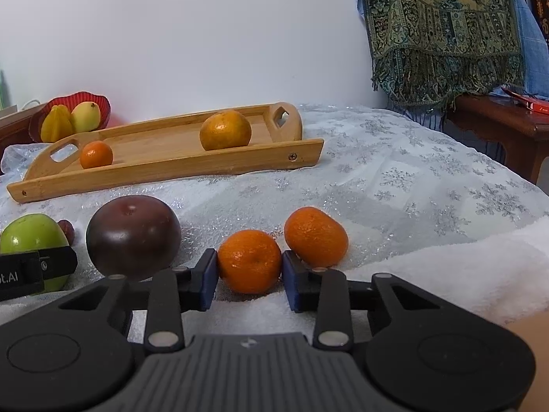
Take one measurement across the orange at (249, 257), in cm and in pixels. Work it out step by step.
Physical size ≈ 2.9 cm
Edges: (249, 230), (249, 293)
Size in pixels = 293 − 230 = 63 px
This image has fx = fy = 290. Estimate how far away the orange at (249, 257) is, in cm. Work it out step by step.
Distance from the camera = focal length × physical size / size in pixels = 290 × 2.9 / 63 = 13.3 cm
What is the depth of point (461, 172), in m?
0.257
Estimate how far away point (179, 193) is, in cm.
25.9
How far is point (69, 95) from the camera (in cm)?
71.0
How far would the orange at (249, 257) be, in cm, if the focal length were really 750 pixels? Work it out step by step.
Distance from the camera = focal length × physical size / size in pixels = 750 × 2.9 / 63 = 34.5 cm
